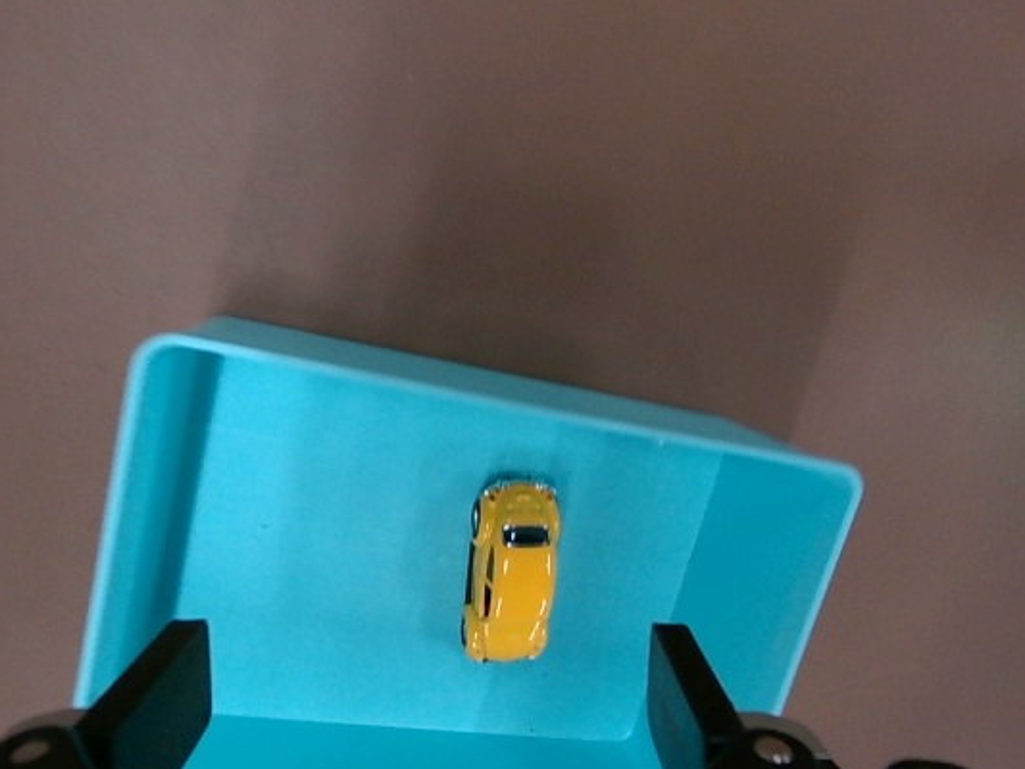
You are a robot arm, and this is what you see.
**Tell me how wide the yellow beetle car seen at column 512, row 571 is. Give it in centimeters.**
4.8 cm

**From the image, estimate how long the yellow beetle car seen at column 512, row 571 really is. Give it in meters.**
0.103 m

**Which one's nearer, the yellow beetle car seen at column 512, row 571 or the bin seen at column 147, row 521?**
the bin

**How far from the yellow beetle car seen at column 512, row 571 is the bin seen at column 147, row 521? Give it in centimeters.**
18.0 cm

